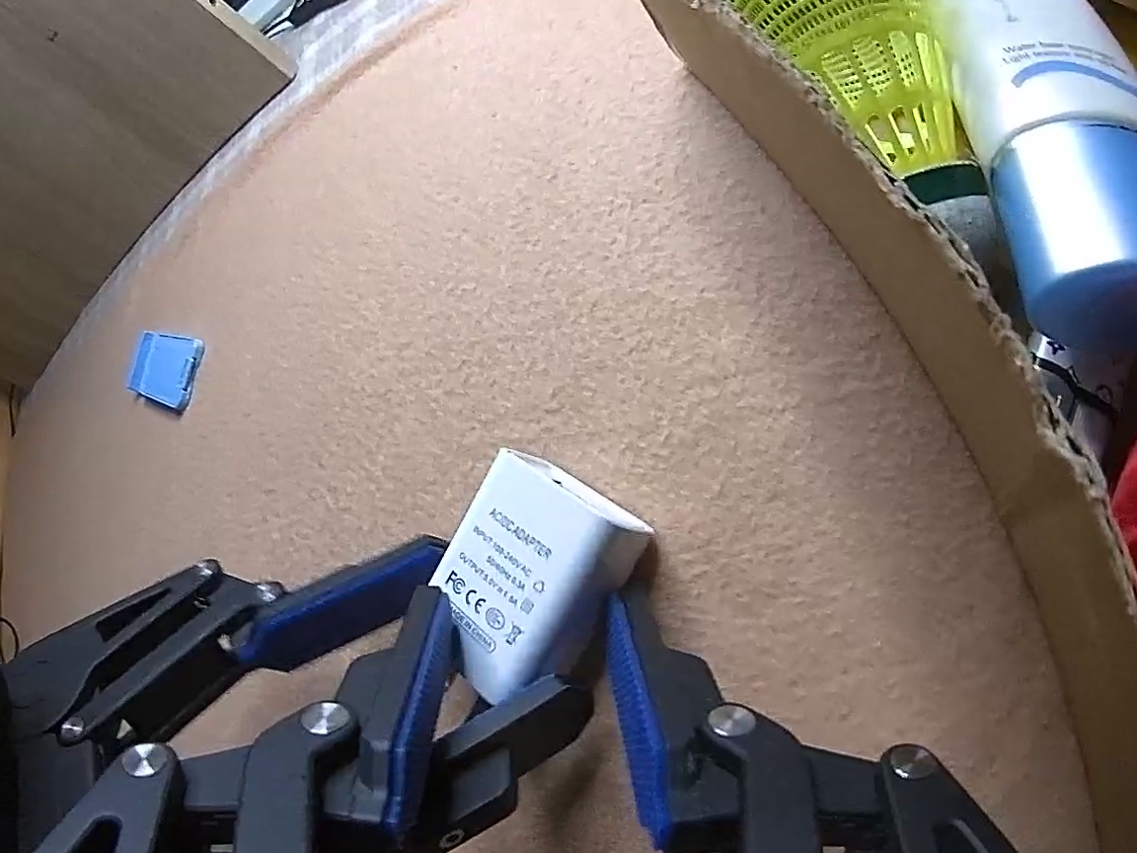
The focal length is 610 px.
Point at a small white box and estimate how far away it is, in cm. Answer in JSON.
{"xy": [531, 566], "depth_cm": 11.8}
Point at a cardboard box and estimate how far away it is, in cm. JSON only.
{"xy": [1046, 500], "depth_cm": 5.5}
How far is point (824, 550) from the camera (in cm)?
11.0
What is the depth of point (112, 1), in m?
0.218
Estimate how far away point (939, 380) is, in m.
0.095
